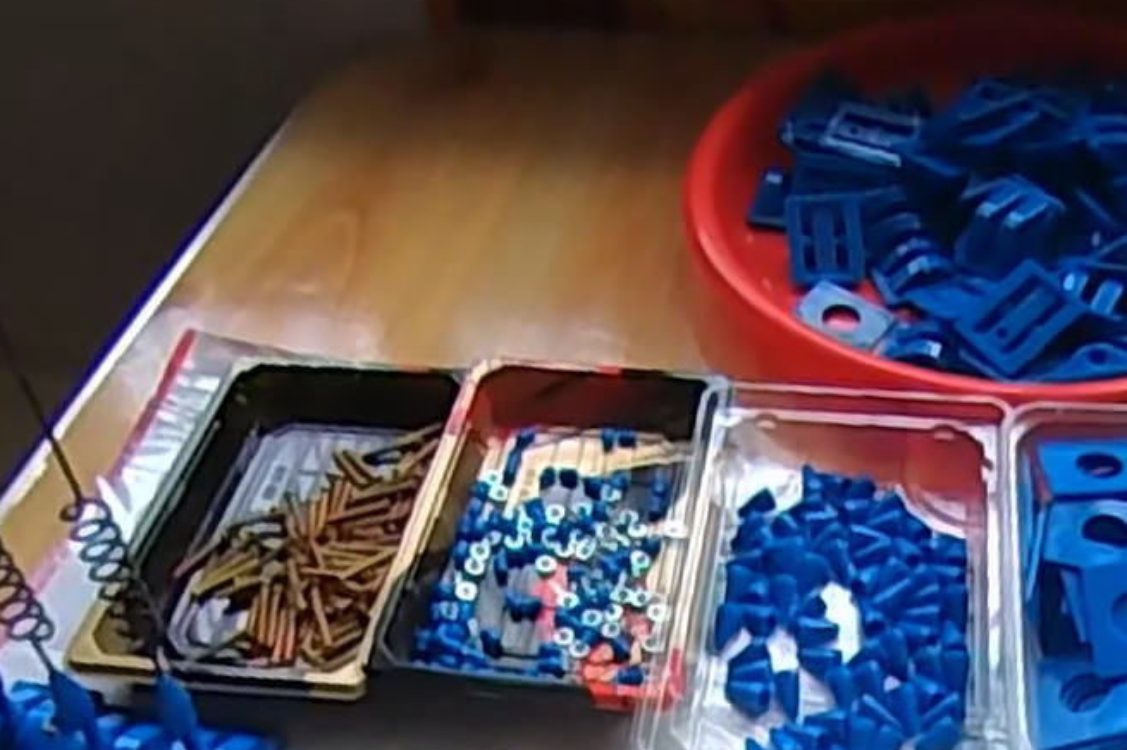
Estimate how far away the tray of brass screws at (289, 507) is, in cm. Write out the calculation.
Edge pixels: (316, 360), (211, 691)
Actual span ≈ 13.5 cm
Span in pixels = √((316 − 211)² + (691 − 360)²) = 347 px
Focal length ≈ 1330 px
Depth = focal length × actual span ÷ span in pixels = 1330 × 13.5 ÷ 347 = 51.7 cm
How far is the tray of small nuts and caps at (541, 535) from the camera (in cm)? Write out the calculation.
Edge pixels: (569, 368), (512, 682)
Actual span ≈ 12.1 cm
Span in pixels = √((569 − 512)² + (682 − 368)²) = 319 px
Depth = focal length × actual span ÷ span in pixels = 1330 × 12.1 ÷ 319 = 50.4 cm
